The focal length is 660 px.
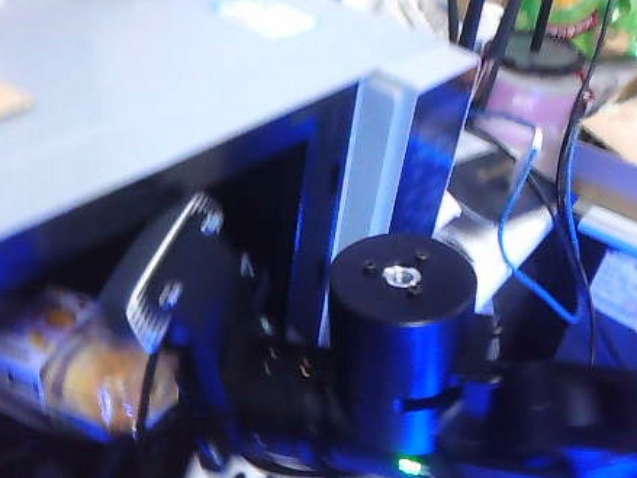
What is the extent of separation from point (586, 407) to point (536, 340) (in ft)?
2.11

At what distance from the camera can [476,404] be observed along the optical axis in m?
0.27

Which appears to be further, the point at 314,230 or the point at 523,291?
the point at 523,291

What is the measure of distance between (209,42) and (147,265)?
0.17 m

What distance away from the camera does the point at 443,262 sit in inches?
10.66

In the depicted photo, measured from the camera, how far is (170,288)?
264 millimetres

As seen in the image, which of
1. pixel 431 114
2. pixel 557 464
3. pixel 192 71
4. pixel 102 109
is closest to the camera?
pixel 557 464

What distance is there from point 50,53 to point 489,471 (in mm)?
288

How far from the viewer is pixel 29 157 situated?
0.866ft

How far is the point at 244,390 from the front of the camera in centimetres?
30.8

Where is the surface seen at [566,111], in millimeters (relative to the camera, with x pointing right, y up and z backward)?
(318, 164, -842)

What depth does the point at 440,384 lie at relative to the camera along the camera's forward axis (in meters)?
0.26

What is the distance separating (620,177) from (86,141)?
0.65 meters

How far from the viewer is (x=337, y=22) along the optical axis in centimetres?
42.7

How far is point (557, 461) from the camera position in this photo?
0.862 ft

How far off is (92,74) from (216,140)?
3.19 inches

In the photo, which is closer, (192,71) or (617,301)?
(192,71)

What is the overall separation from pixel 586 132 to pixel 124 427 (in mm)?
678

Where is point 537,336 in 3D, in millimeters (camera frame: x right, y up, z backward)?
(291, -129, -882)

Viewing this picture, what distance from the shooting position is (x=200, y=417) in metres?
0.31

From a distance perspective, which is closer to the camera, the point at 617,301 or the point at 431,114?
the point at 431,114

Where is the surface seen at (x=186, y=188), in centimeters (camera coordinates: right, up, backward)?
(-5.8, 2.3, -29.0)

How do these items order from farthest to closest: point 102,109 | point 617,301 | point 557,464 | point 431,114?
point 617,301 → point 431,114 → point 102,109 → point 557,464
